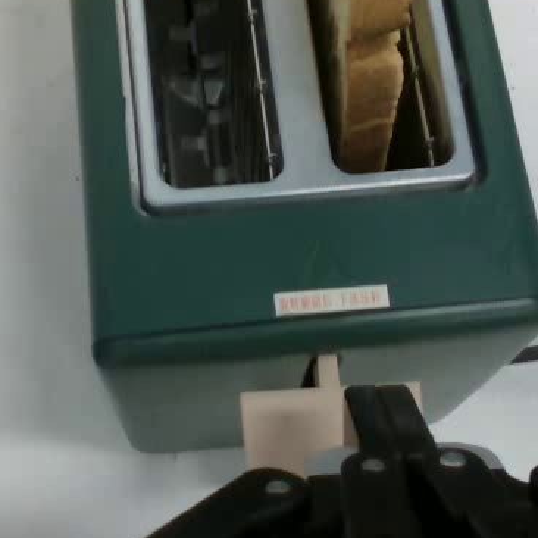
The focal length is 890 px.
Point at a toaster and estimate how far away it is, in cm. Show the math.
Pixel: (244, 259)
Opposite edges: (86, 218), (529, 190)
Size in the image = sqrt((529 - 86)^2 + (218 - 190)^2) = 444 px
True size ≈ 12.1 cm
Depth = focal length * true size / size in the image = 890 * 12.1 / 444 = 24.3 cm
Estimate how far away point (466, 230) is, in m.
0.238
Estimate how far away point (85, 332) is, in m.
0.394
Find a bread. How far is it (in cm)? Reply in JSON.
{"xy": [359, 16], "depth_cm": 21.7}
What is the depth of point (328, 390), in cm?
23.8
